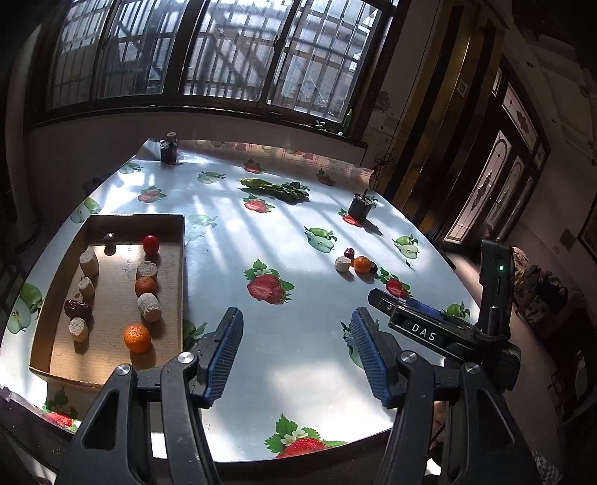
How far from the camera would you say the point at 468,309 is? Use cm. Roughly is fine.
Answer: Approx. 40 cm
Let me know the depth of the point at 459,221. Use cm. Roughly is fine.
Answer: Approx. 236 cm
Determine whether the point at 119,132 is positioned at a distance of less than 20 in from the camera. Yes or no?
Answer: No
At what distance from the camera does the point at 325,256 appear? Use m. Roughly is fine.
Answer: Approx. 0.45 m
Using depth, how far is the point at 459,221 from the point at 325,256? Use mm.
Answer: Approx. 2790 mm
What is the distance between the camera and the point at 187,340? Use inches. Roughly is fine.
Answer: Approx. 9 in
